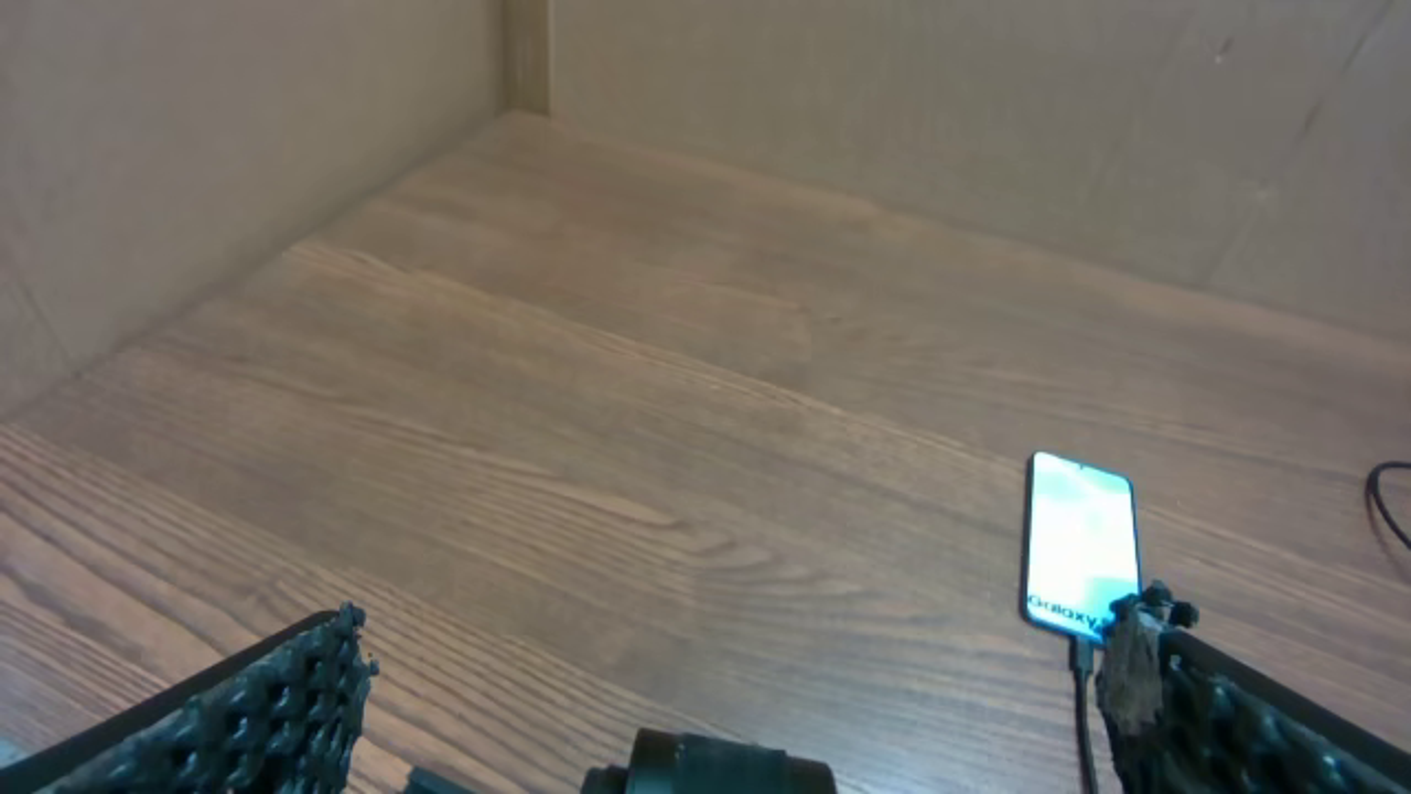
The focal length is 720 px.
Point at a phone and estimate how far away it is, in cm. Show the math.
Position in the image: (1081, 543)
Edges: (1026, 545), (1139, 551)
Apparent size = sqrt((1139 - 1026)^2 + (551 - 545)^2) = 113 px
True size ≈ 8.2 cm
Distance from the camera = focal length * true size / apparent size = 720 * 8.2 / 113 = 52.2 cm
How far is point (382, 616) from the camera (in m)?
0.420
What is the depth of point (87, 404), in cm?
51.4
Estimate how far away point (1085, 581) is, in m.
0.479
